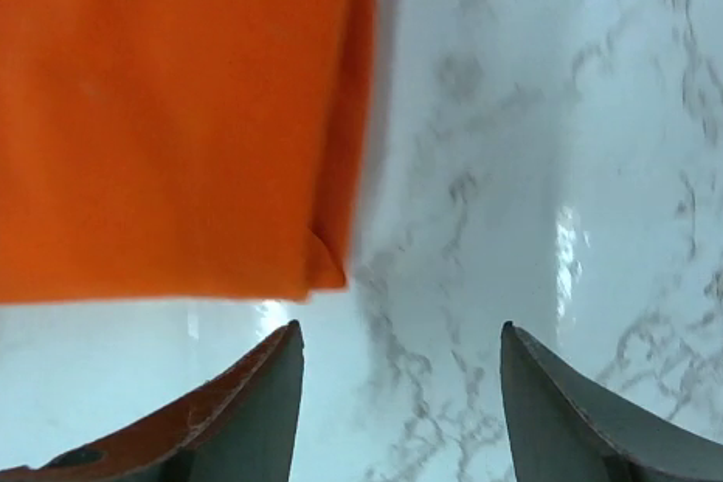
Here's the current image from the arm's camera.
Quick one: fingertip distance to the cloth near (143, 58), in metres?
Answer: around 0.096 m
